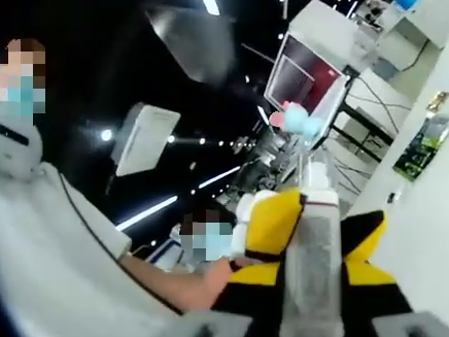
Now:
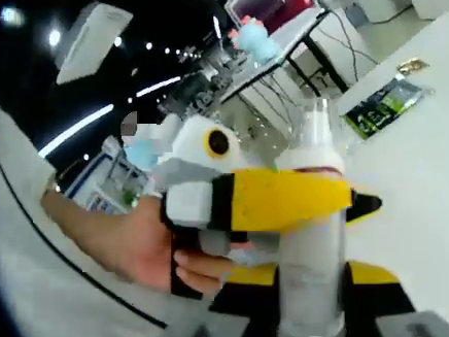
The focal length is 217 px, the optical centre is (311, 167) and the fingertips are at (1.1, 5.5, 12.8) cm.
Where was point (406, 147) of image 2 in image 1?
[447, 176]
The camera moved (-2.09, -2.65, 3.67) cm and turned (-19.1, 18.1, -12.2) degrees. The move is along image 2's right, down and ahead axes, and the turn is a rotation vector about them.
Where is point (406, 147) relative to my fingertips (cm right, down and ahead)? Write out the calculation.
Same point in image 1: (447, 176)
Lens distortion: too large to triangulate
Estimated depth ≈ 28.8 cm
Right of the camera ≈ 13.6 cm
Down from the camera ≈ -2.8 cm
From the fingertips = (right, down, depth) - fingertips = (13.6, -2.8, 28.8) - (1.1, 5.5, 12.8) = (12.5, -8.3, 16.0) cm
Between the fingers? no
